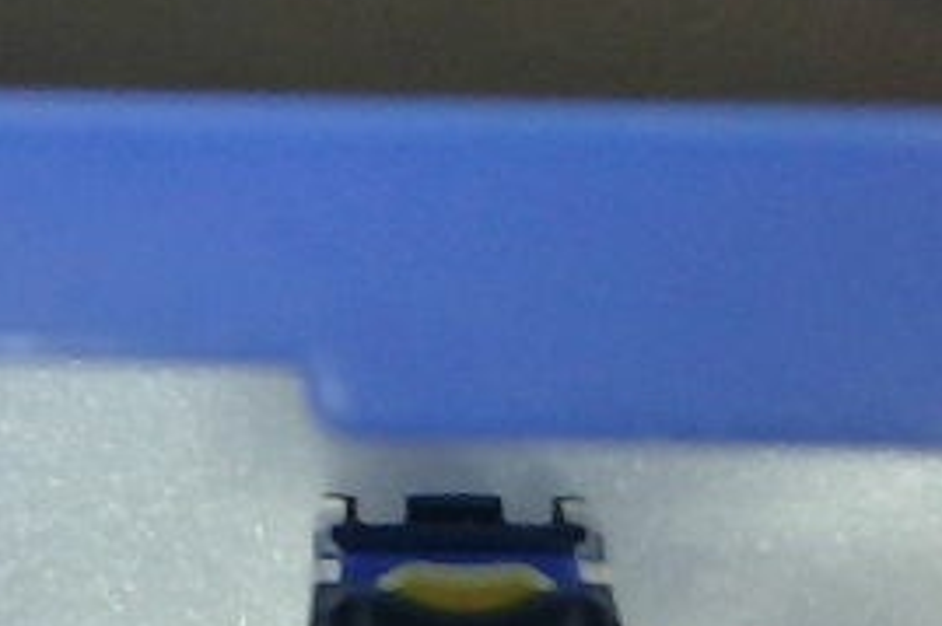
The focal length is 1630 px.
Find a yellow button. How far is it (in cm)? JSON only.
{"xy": [460, 589], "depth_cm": 15.5}
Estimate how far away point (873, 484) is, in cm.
18.5
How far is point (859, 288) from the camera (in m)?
0.069
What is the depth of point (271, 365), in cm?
7.0
